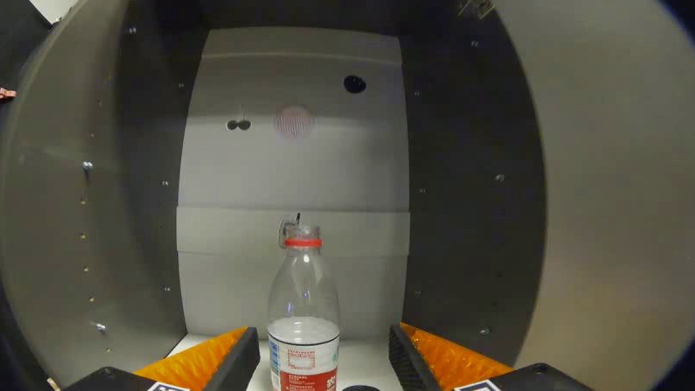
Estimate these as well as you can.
### What distance is point (x=226, y=142) from the camera at, in mm? Leave out the unit.
374

### From the camera, how far is the grey cabinet @ (x=115, y=169), in mm? Leave out the unit.
197

### How far apart are point (x=272, y=116) and the grey cabinet @ (x=115, y=169) in real space, point to point, in mm? Leave out the unit.
247

